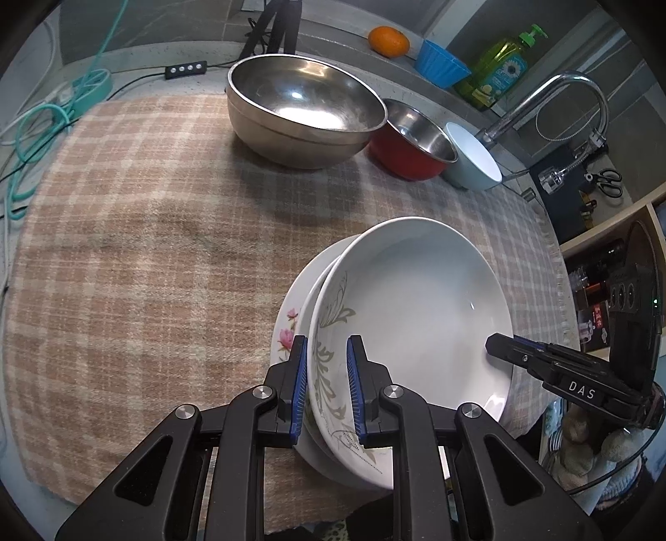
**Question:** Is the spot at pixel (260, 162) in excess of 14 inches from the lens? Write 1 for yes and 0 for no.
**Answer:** 0

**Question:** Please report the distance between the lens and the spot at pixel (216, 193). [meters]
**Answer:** 0.185 meters from the camera.

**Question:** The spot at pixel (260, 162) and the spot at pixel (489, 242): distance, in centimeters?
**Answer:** About 31.1 centimeters.

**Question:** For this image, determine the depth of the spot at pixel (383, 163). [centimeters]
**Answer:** 26.0 centimeters or so.

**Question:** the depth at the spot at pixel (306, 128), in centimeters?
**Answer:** Roughly 14.8 centimeters from the viewpoint.

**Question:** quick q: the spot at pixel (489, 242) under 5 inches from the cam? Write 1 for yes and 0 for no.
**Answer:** 0

